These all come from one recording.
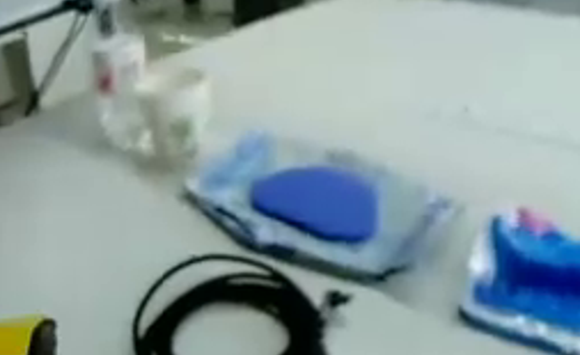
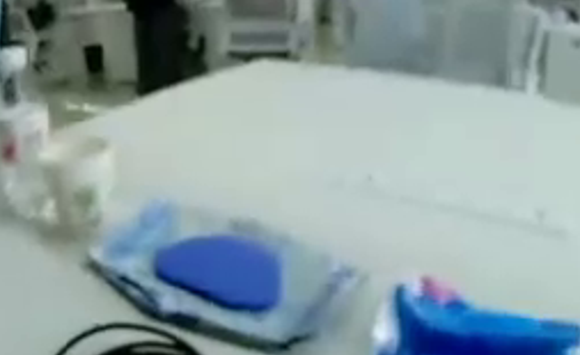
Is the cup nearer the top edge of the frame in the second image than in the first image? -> no
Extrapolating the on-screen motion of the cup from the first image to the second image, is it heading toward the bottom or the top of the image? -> the bottom
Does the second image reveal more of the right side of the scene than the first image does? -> yes
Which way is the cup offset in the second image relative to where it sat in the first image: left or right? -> left
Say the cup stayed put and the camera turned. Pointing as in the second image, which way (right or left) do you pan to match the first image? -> left
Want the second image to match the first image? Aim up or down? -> down
